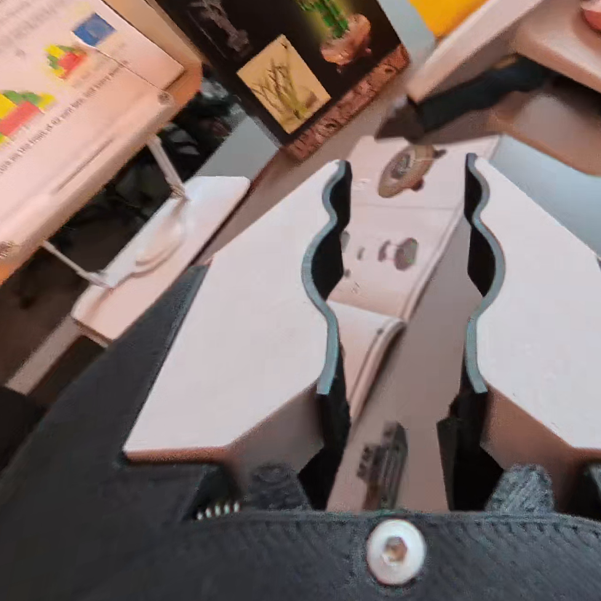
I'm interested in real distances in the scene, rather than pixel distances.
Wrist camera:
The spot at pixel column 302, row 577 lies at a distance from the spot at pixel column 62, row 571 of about 2.7 centimetres.
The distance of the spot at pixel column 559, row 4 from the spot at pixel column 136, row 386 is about 15.2 centimetres.
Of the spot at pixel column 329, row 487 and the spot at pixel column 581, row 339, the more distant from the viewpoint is the spot at pixel column 329, row 487.
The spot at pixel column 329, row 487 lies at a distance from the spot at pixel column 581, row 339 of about 25.5 centimetres.
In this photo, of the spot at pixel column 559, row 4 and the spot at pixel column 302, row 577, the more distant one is the spot at pixel column 559, row 4.
